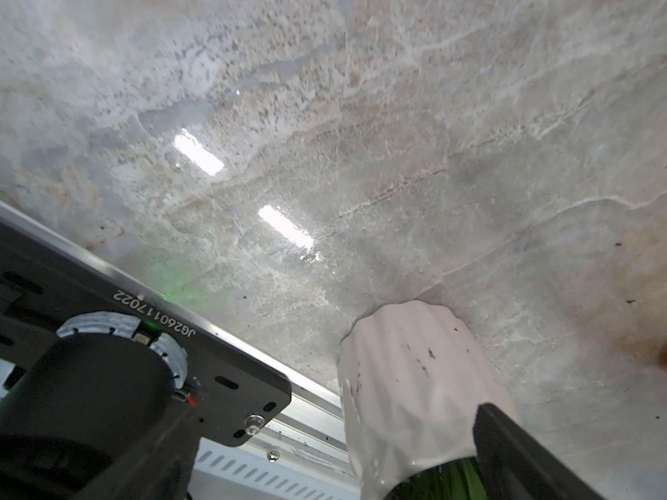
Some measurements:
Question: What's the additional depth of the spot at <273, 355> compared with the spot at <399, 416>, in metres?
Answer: 0.055

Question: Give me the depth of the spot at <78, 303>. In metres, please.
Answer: 0.142

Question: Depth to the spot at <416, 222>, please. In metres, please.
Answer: 0.150

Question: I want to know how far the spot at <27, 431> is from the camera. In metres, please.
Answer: 0.109

